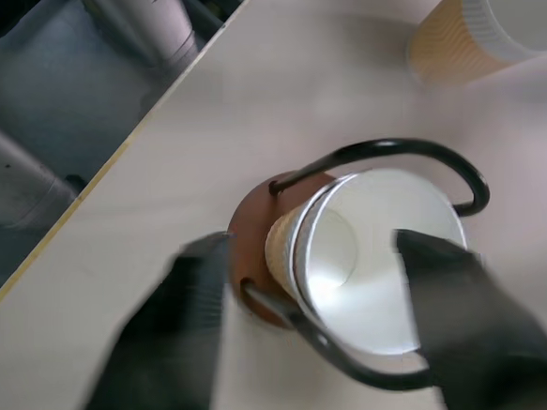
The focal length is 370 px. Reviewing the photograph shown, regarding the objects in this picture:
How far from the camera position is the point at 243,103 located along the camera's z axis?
9.70 inches

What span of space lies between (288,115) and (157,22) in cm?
25.7

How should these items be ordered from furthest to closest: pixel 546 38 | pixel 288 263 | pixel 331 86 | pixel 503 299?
pixel 331 86 > pixel 546 38 > pixel 288 263 > pixel 503 299

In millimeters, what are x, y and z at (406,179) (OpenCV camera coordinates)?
(52, -10, 144)

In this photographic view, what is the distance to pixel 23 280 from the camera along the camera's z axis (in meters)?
0.206

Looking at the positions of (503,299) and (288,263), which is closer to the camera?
(503,299)

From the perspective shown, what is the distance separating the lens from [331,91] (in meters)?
0.264

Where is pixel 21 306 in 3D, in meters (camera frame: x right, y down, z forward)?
(-0.140, 0.056, 0.205)

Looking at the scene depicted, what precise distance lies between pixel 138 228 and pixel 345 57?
0.187 m

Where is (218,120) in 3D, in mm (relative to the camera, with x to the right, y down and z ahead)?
(-36, -55, 241)

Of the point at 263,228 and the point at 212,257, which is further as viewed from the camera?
the point at 263,228

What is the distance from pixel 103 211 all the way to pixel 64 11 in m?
0.963

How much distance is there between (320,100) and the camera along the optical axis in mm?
261

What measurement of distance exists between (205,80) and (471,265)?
0.206 metres

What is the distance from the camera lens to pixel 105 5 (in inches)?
14.45

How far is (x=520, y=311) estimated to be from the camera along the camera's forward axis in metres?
0.071

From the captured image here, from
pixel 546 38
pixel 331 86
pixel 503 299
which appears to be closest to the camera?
pixel 503 299

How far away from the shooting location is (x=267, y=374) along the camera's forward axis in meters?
0.231

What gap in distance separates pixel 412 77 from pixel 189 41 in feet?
1.005

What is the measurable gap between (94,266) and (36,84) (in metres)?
0.895

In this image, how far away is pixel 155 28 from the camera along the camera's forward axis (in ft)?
1.368

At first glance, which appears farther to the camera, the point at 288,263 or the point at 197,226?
the point at 197,226

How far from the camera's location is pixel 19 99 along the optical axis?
88.6 centimetres
